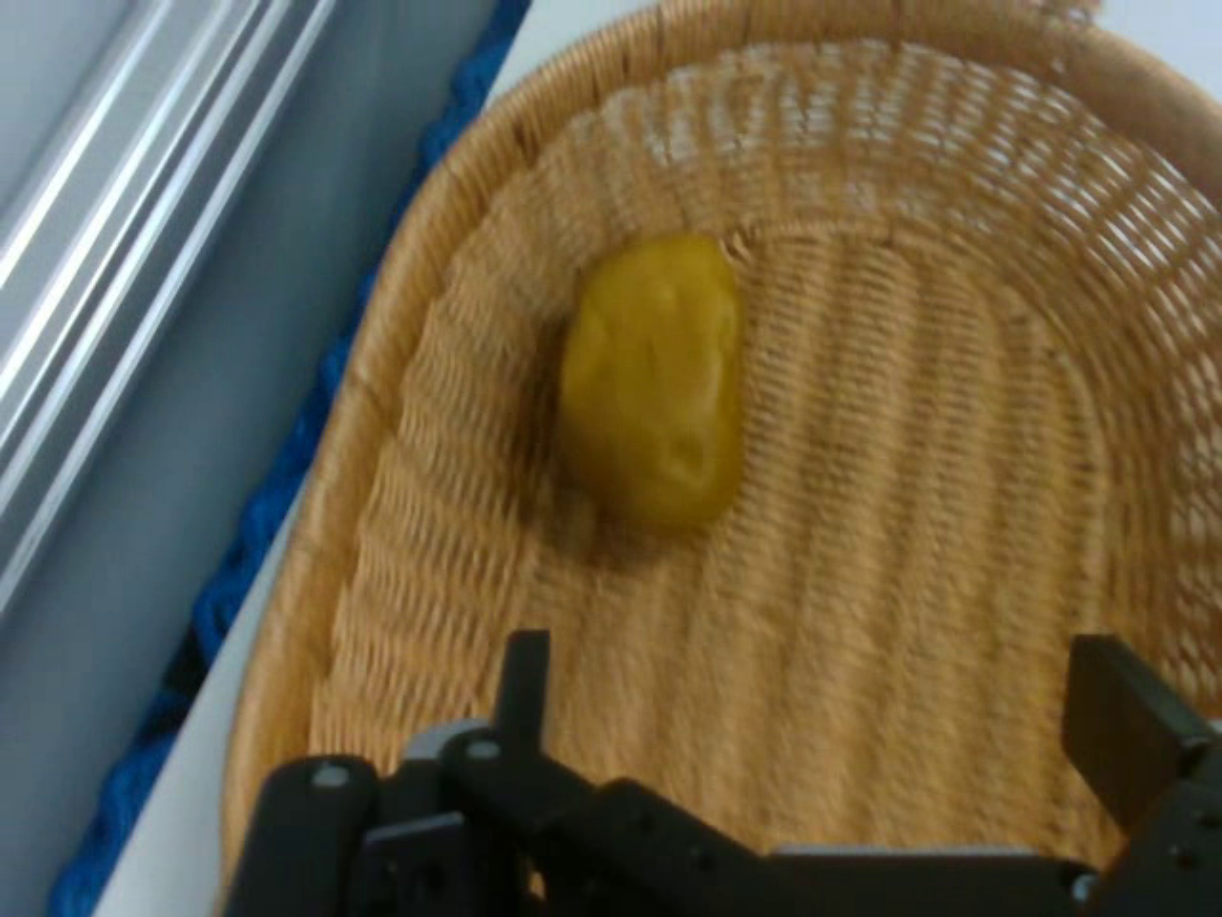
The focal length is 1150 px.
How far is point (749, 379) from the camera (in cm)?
38.5
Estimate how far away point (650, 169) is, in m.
0.394
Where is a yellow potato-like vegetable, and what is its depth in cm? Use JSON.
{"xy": [653, 383], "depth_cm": 33.3}
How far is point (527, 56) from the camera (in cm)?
47.8
